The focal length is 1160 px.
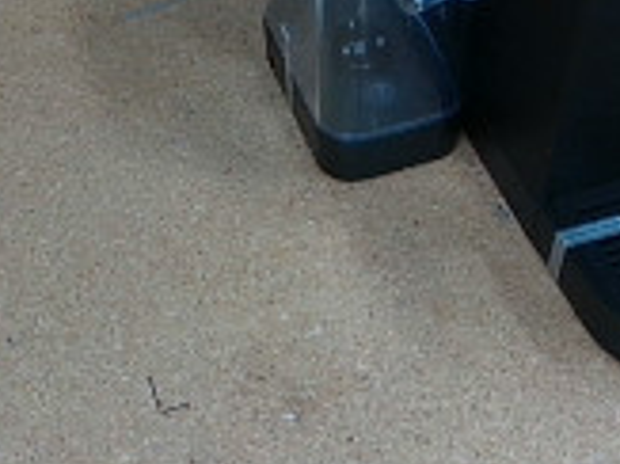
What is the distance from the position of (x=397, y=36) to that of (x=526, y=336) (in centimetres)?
14.8

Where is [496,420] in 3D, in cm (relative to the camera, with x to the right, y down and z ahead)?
(8.1, 8.2, 50.5)

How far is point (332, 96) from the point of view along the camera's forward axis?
0.555m

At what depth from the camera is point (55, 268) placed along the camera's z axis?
563 mm

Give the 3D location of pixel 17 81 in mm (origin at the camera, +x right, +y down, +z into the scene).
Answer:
(-162, -83, 644)

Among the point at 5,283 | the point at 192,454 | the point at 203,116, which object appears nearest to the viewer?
the point at 192,454

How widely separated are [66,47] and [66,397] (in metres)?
0.230

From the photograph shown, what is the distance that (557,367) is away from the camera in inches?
20.54

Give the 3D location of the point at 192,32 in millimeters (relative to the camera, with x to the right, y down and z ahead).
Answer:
(-67, -113, 665)

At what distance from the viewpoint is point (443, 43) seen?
1.805 ft

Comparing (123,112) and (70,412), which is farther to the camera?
(123,112)

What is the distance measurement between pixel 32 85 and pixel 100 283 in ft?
0.475

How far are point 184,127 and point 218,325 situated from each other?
0.129 meters

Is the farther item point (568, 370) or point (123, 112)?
point (123, 112)

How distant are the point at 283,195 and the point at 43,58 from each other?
17.0 cm

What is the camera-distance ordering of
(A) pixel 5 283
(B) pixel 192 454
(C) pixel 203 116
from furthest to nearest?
(C) pixel 203 116
(A) pixel 5 283
(B) pixel 192 454

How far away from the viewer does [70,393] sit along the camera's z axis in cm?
51.8

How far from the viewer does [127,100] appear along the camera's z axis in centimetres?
63.2

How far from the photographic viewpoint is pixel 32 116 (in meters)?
0.627

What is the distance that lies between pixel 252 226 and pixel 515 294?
0.432 ft

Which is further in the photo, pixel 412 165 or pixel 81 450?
pixel 412 165

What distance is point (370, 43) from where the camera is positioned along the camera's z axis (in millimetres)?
533

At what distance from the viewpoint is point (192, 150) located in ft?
1.998
